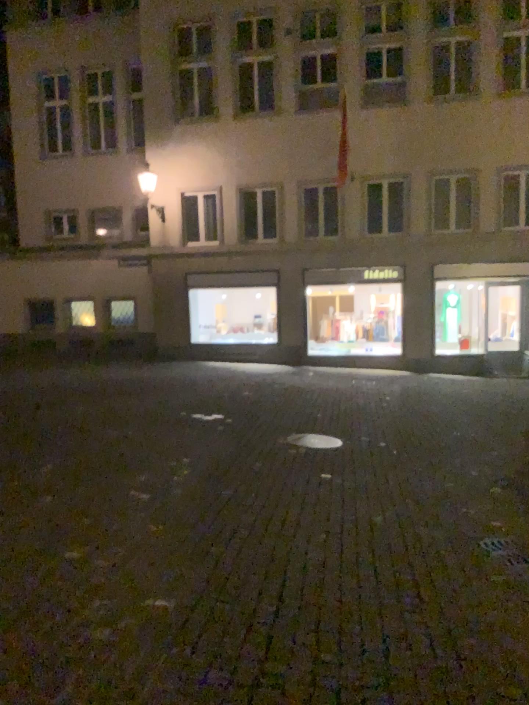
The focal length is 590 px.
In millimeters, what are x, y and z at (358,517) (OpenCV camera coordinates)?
(776, 1415, 4828)

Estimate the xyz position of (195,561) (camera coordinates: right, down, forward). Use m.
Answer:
(-0.44, 1.41, 3.83)

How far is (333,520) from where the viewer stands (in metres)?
4.75

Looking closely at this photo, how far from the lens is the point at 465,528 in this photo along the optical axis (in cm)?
463

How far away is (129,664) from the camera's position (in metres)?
2.69

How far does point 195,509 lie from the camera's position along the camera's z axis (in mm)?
4875

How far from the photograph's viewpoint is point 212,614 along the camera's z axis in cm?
316

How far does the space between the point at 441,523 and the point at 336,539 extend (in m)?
0.98

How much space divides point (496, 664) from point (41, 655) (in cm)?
212

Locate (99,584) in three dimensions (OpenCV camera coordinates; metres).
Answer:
(-0.96, 1.39, 3.44)

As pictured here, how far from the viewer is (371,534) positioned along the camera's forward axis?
446cm

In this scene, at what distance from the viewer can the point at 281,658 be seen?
2785 millimetres

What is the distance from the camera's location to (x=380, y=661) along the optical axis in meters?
2.78

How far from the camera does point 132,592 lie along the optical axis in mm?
3359
